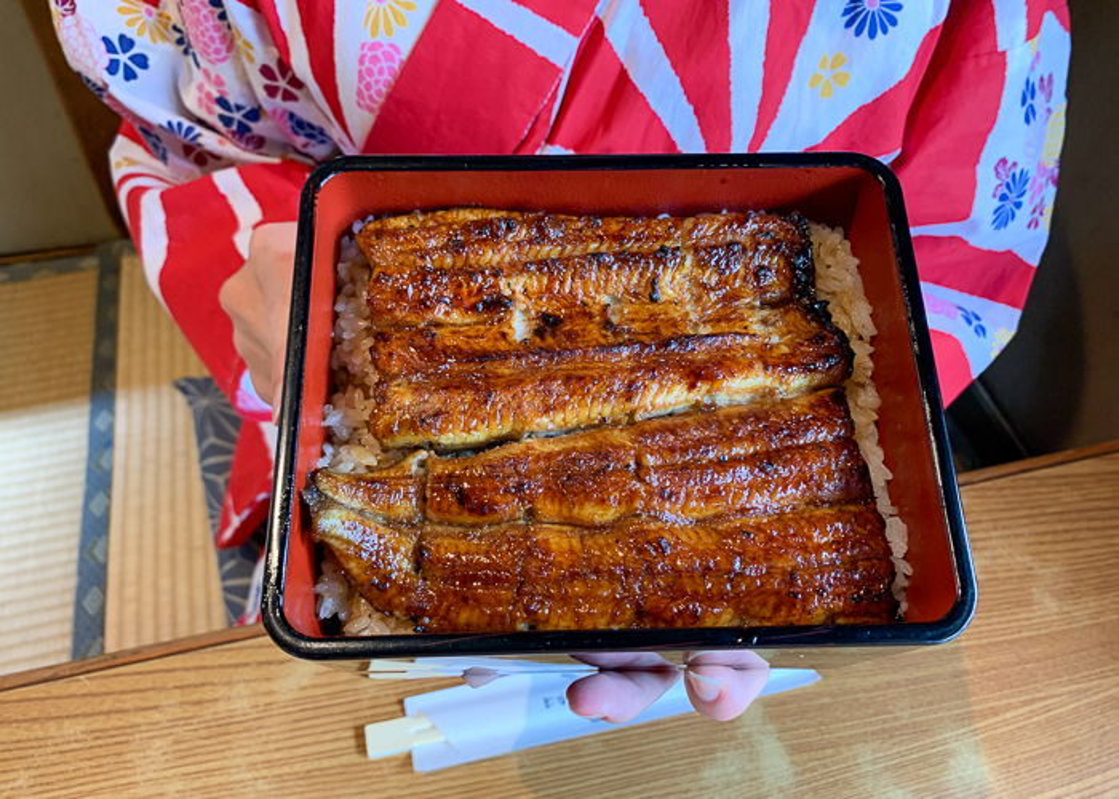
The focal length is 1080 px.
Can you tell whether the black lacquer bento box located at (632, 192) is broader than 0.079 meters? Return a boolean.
True
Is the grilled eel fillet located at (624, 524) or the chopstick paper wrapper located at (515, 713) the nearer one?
The grilled eel fillet
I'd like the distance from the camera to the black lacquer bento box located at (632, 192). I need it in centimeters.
34.0 centimeters
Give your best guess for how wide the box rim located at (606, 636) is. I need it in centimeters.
17.0 centimeters
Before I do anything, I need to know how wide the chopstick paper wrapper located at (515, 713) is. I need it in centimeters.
3.0 centimeters
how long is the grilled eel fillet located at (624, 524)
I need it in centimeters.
15.6 centimeters
